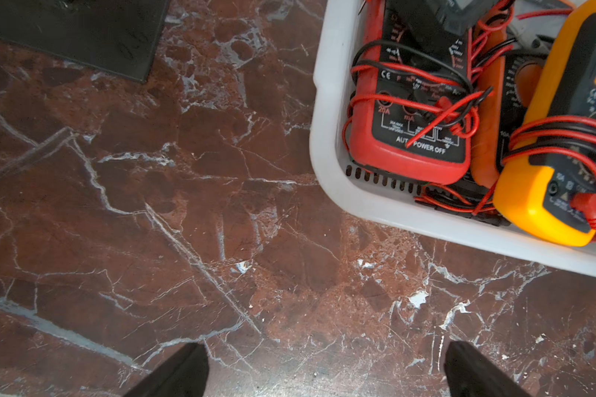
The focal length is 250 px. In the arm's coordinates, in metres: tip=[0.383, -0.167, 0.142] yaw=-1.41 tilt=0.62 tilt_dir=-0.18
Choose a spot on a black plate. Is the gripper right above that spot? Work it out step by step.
Black plate: pixel (67, 27)
Spot straight below the gripper: (291, 290)
Gap right in the image ≈ -0.181 m
Gap up in the image ≈ 0.201 m
Image right, in the arm's axes = (cos(yaw), sin(yaw)) = (cos(-1.41), sin(-1.41)) = (0.160, -0.987)
Image up, in the arm's axes = (-sin(yaw), cos(yaw)) = (0.987, 0.160)
Move = gap right · image right + gap up · image up = -0.181 · (0.160, -0.987) + 0.201 · (0.987, 0.160) = (0.169, 0.211) m
New position = tip + move = (0.383, -0.167) + (0.169, 0.211) = (0.552, 0.044) m
Length of the move = √(0.169² + 0.211²) = 0.270 m
Lined up (within 0.02 m)? 0.270 ≥ 0.02, so no
